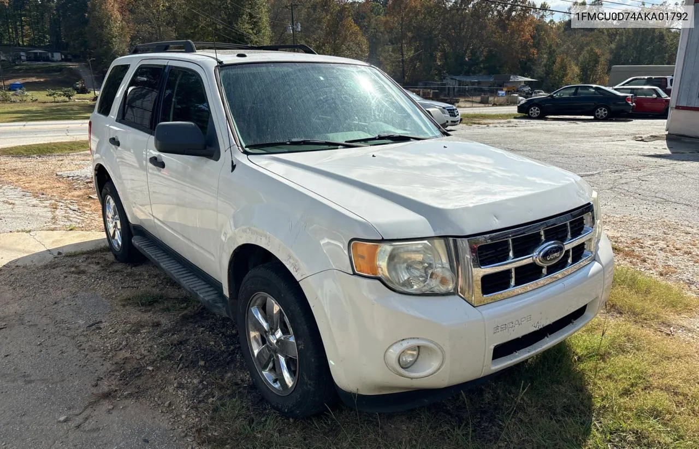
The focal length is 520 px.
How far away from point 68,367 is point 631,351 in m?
3.65

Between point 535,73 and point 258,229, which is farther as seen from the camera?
point 535,73

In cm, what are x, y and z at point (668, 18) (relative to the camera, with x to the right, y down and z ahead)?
(1593, -1026, 2595)

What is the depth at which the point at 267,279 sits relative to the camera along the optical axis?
8.61 ft

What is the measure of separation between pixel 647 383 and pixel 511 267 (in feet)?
4.57

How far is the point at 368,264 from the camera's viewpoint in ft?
7.27

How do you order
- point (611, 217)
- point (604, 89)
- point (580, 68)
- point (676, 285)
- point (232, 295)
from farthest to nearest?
point (580, 68)
point (604, 89)
point (611, 217)
point (676, 285)
point (232, 295)

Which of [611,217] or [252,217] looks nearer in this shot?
[252,217]

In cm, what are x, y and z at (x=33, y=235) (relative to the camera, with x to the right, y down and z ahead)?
(-371, 12, 609)

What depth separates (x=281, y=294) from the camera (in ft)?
8.29

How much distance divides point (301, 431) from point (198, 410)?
649mm

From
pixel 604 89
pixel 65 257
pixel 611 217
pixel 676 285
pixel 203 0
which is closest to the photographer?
pixel 676 285

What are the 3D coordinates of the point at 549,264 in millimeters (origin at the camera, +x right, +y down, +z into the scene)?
(953, 192, 2482)

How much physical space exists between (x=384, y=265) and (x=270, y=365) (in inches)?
43.7

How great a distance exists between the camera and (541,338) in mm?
2594

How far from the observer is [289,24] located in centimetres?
5803

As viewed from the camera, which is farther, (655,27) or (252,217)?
(655,27)

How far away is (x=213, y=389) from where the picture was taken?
3.11m

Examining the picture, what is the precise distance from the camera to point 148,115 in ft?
13.7

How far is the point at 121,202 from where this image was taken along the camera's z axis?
4887 millimetres

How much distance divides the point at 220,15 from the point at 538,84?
5295 centimetres

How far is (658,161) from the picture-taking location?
10852mm

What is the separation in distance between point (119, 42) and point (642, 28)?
2934 inches
